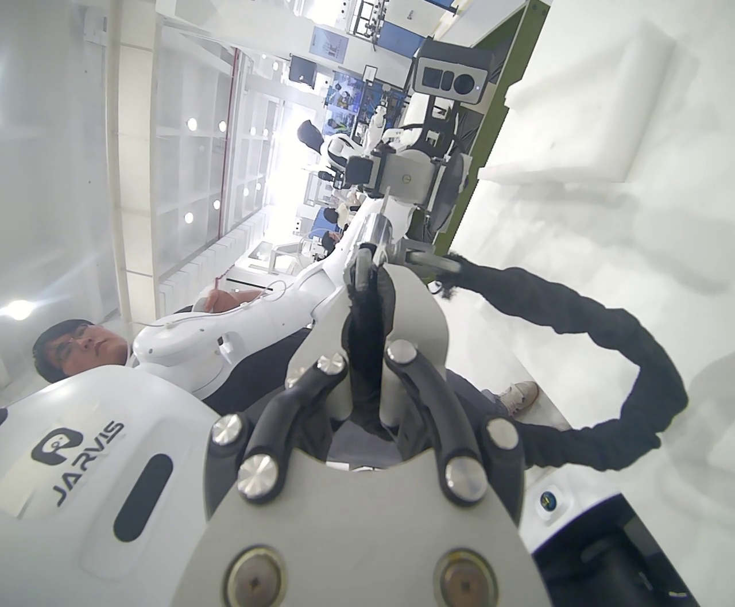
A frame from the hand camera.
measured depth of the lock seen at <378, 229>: 13.7 cm
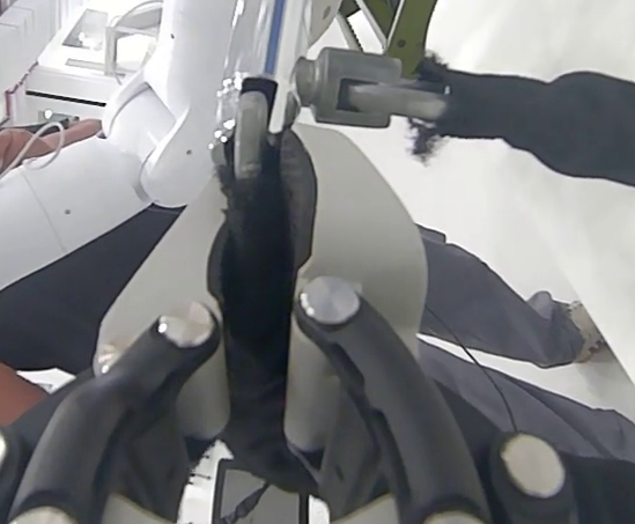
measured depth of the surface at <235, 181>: 10.3 cm
